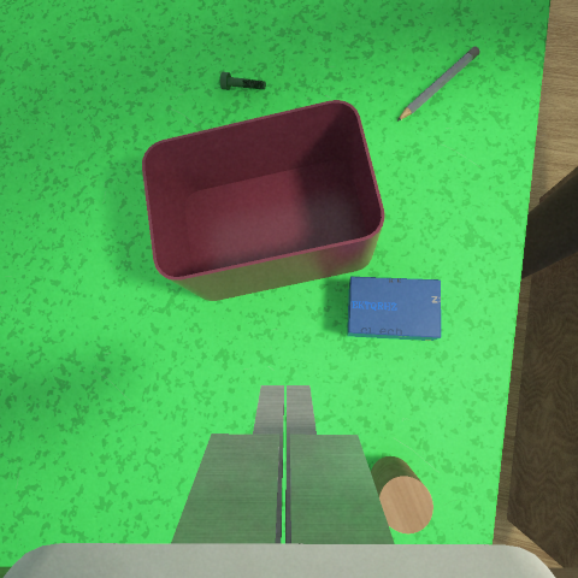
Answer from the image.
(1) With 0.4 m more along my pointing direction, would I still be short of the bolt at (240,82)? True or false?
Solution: False
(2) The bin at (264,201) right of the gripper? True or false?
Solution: False
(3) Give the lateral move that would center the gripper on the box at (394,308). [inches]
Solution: Right by 3.2 in
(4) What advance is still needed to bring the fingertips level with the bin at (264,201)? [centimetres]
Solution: 22.2 cm
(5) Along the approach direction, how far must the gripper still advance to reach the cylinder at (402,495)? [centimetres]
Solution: 7.9 cm
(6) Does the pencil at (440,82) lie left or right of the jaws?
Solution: Right
